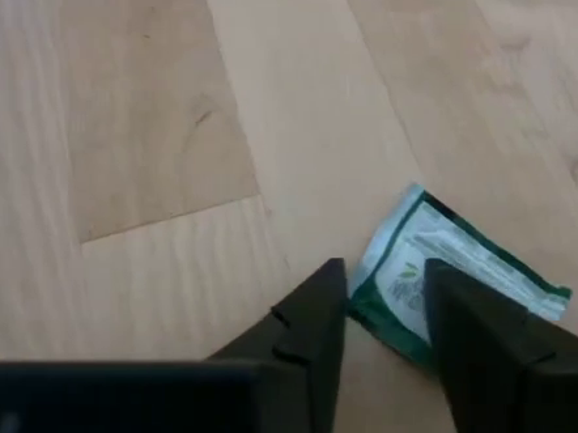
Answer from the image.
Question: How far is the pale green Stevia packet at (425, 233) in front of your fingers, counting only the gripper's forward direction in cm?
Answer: 1.2 centimetres.

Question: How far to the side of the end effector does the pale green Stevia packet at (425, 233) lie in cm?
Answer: Right: 1.3 centimetres.

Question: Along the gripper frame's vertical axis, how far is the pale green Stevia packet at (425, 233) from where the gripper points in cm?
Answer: Up: 0.6 centimetres.

